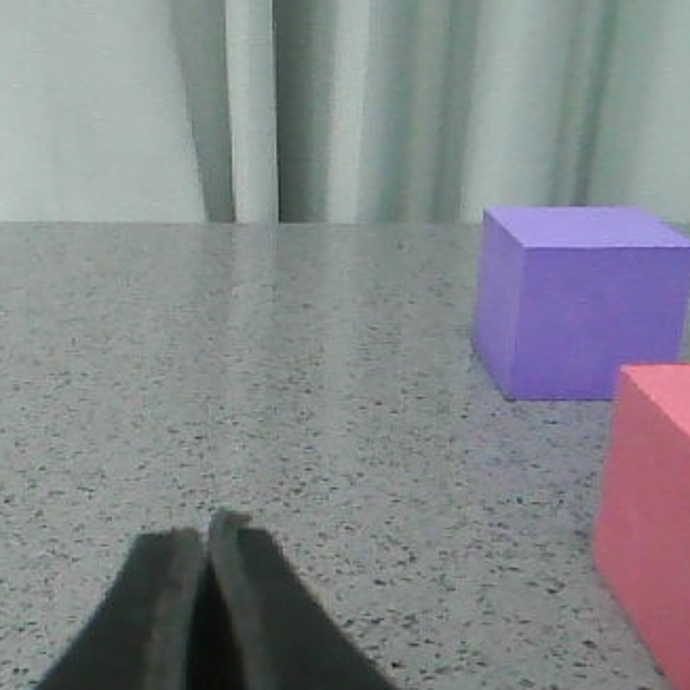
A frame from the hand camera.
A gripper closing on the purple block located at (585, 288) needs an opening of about 3.1 inches.
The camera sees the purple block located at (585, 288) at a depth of 14.7 inches.
